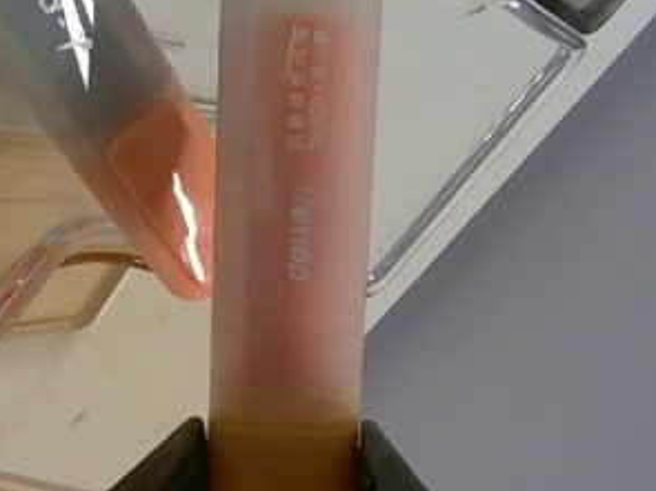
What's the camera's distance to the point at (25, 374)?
0.275m.
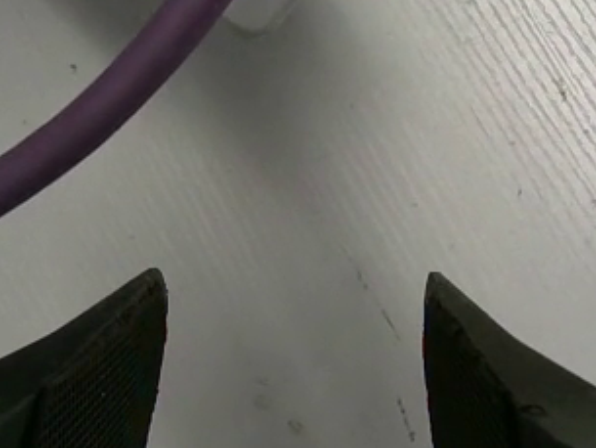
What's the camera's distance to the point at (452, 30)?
0.258m.
